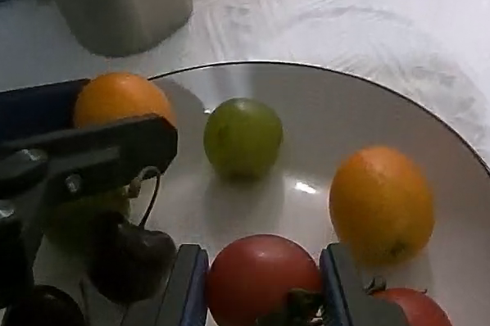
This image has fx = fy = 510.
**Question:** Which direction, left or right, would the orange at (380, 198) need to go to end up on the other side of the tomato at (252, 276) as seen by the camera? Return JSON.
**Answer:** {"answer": "left"}

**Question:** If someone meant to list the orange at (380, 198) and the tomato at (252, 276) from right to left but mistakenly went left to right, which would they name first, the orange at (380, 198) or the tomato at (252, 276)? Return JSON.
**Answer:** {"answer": "the tomato"}

